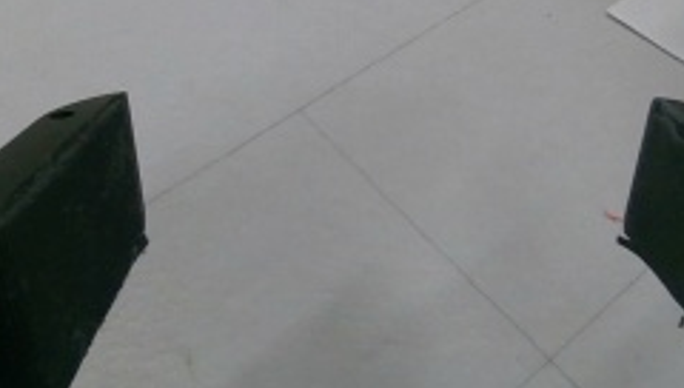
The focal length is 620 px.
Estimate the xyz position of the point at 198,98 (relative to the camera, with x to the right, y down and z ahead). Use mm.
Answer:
(-42, -28, 180)

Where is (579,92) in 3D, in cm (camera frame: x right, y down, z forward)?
(6.7, -2.9, 17.4)

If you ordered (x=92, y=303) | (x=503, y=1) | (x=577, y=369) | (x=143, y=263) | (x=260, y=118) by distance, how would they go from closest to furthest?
1. (x=92, y=303)
2. (x=577, y=369)
3. (x=143, y=263)
4. (x=260, y=118)
5. (x=503, y=1)

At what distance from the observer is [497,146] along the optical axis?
0.165 m

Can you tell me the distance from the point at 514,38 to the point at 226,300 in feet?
0.377

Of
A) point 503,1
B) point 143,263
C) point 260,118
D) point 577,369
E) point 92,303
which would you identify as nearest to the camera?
point 92,303

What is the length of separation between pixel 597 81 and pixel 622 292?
0.065 meters

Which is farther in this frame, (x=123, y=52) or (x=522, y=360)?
(x=123, y=52)

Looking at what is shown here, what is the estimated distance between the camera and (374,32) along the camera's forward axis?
19.1cm

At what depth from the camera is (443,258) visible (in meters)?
0.148

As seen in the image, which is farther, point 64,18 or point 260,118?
point 64,18

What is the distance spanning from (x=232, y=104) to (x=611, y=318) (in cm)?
11.4

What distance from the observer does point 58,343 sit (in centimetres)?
7.2

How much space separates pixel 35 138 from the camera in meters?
0.078

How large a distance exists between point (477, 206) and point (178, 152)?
82 millimetres

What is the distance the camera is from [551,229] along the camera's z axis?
151 mm

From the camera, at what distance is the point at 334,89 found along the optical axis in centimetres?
17.9

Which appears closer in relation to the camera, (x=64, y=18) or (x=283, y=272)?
(x=283, y=272)

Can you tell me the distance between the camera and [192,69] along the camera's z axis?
187mm

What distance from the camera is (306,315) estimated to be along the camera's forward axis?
142 millimetres

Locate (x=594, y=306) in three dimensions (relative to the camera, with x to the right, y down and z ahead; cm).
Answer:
(5.7, 2.5, 13.9)

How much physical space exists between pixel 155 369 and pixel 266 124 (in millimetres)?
72
